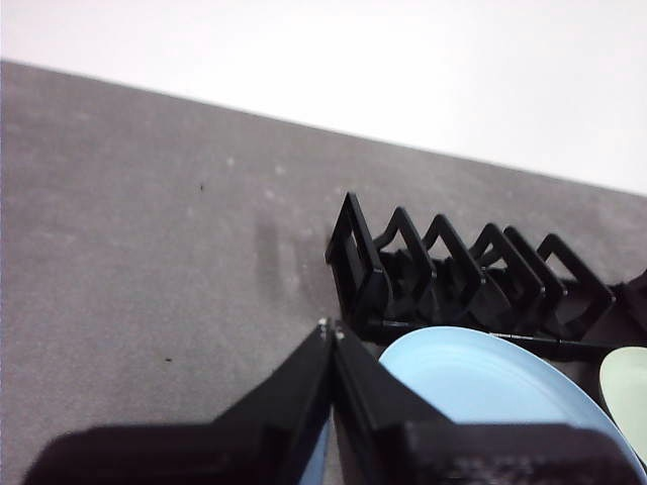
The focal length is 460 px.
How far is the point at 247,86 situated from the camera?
0.714 metres

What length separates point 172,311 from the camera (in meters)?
0.352

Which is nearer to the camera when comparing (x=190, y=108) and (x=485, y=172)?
(x=190, y=108)

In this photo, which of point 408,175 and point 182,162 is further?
point 408,175

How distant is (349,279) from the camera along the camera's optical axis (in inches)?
15.75

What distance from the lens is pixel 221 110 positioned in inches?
27.63

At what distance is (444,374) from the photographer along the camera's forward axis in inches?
14.81

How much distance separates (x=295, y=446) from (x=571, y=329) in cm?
42.5

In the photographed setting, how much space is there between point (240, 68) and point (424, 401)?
0.696 metres

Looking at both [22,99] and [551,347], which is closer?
[551,347]

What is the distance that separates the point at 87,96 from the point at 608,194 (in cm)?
87.9

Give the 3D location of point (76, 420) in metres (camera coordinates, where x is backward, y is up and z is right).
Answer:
(-0.266, -0.103, -0.147)

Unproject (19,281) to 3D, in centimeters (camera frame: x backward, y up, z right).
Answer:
(-33.6, -2.8, -22.7)

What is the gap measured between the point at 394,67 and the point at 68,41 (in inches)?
18.74

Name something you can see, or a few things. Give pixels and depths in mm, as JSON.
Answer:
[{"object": "rack", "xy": [372, 288], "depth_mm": 350}, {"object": "blue plate", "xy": [485, 379], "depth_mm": 387}]

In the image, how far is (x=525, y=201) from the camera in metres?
0.722

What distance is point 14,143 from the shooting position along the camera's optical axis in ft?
1.567

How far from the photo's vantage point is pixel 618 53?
2.520ft
